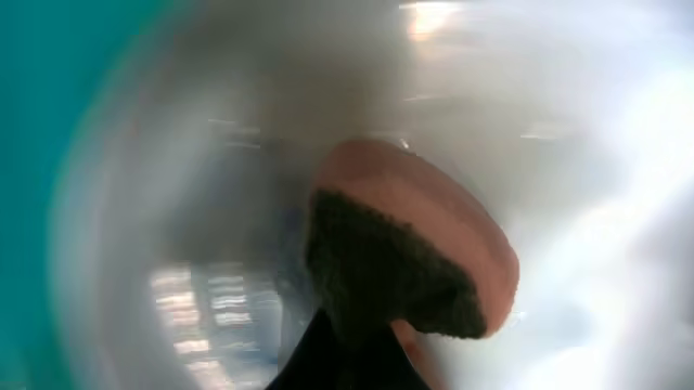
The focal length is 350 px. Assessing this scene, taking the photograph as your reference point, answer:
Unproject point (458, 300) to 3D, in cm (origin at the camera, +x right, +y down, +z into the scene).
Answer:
(3.0, 2.8, 9.5)

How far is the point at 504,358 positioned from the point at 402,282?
0.052 metres

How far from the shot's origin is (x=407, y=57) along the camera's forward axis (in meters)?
0.081

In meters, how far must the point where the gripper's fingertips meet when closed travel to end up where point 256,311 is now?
0.026

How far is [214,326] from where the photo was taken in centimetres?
10.2

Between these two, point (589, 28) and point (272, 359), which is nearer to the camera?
point (589, 28)

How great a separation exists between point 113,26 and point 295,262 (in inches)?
2.79

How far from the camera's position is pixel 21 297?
9.8 centimetres

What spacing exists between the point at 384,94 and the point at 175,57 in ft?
0.164

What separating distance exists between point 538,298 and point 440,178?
51 millimetres

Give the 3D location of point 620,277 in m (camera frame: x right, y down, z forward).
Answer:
(0.080, 0.024, 0.103)

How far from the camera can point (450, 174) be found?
0.090 m

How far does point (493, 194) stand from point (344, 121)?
44 mm

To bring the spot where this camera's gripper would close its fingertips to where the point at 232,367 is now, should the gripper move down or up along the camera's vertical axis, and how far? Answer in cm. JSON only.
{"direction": "down", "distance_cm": 1.9}

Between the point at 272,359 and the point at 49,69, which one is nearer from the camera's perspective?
the point at 49,69

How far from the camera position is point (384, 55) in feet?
0.268

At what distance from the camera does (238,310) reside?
0.100 metres

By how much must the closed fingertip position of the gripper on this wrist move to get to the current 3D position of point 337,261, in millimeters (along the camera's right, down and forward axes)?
(-2, -18, -10)

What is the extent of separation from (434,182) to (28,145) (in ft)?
0.335

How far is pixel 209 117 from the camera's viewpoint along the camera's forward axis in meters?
0.086

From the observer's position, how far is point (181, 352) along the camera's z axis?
0.352 feet

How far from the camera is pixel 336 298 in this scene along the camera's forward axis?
3.22 inches

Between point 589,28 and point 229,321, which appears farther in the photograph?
point 229,321

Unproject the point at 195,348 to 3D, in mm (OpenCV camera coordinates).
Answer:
(-46, 46, 106)

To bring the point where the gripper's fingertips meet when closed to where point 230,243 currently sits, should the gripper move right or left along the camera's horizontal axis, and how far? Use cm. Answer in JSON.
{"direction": "left", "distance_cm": 3.1}
